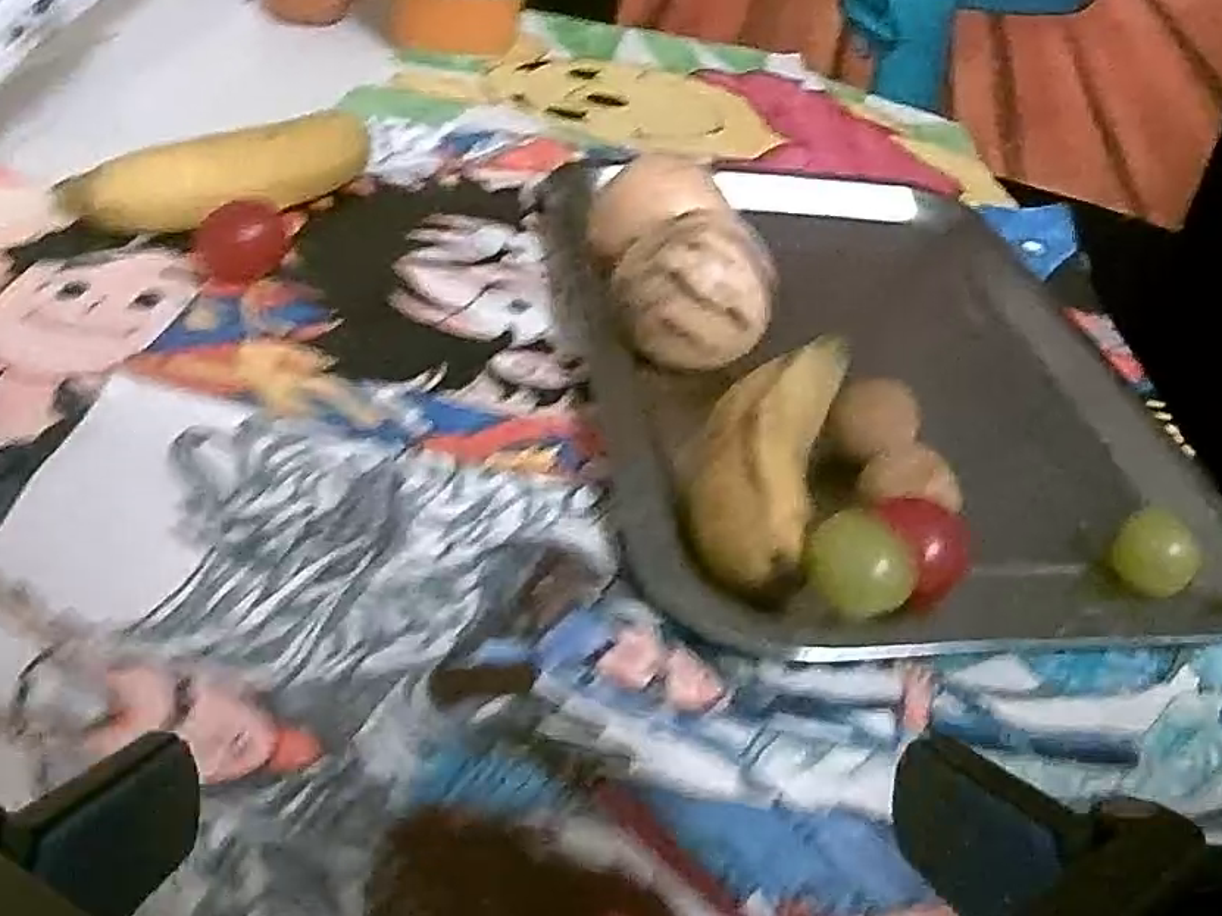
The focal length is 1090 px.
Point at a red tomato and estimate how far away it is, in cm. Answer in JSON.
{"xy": [930, 541], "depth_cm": 25.8}
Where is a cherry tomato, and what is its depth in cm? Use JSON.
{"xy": [240, 238], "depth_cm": 34.7}
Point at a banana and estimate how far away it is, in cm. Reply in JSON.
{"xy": [758, 462], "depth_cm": 27.0}
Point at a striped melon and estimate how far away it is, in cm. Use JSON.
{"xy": [690, 306], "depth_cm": 33.1}
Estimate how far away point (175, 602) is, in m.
0.23
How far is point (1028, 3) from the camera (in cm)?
83.4
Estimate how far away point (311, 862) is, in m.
0.18
